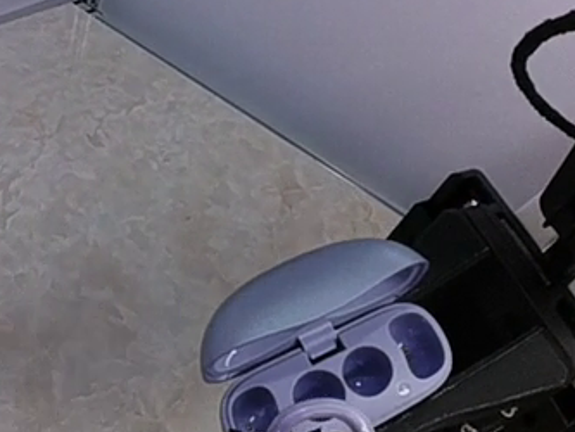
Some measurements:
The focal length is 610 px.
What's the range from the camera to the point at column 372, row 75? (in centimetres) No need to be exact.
Depth: 69 centimetres.
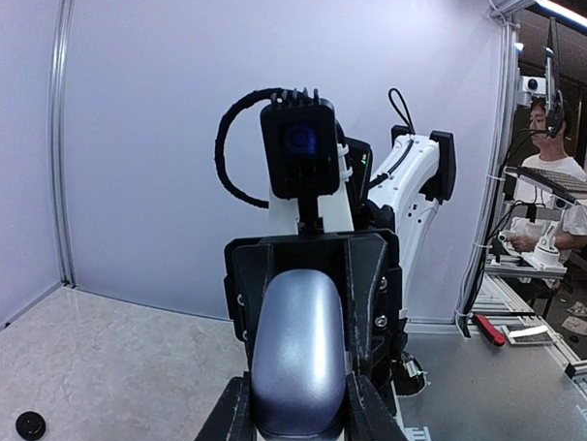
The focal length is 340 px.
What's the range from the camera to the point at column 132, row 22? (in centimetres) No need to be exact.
Depth: 62 centimetres.
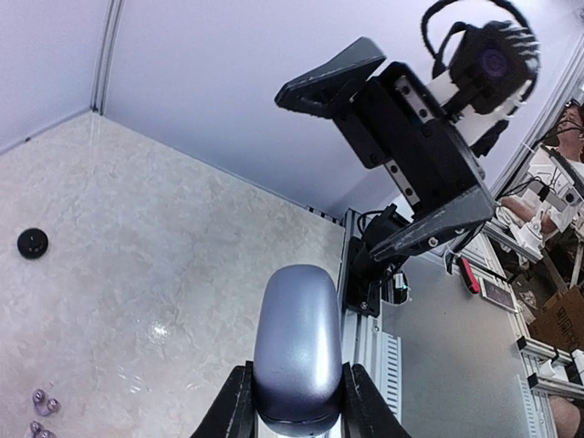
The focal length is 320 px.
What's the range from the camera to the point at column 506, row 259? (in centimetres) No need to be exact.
Depth: 114 centimetres.
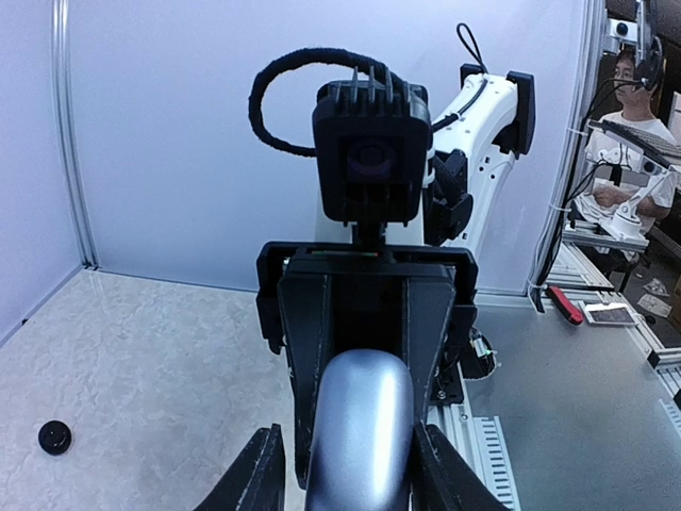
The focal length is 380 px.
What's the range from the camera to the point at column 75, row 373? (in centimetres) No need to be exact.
Depth: 46 centimetres.
